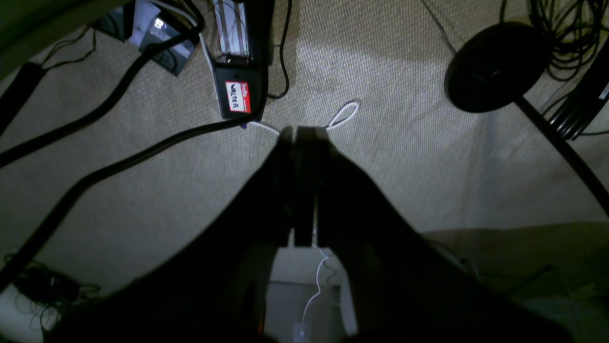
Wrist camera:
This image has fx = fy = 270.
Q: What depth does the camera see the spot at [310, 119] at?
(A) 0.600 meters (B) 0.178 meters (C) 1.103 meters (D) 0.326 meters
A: A
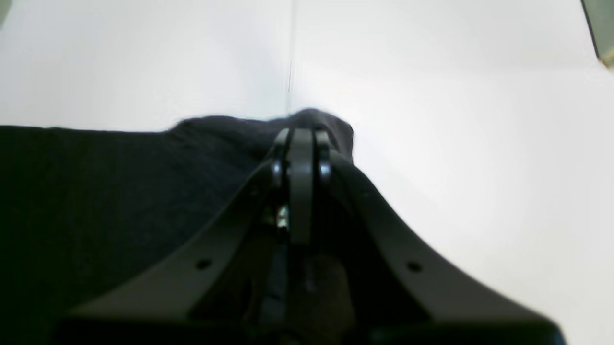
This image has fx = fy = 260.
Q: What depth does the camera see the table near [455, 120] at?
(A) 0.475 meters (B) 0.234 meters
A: B
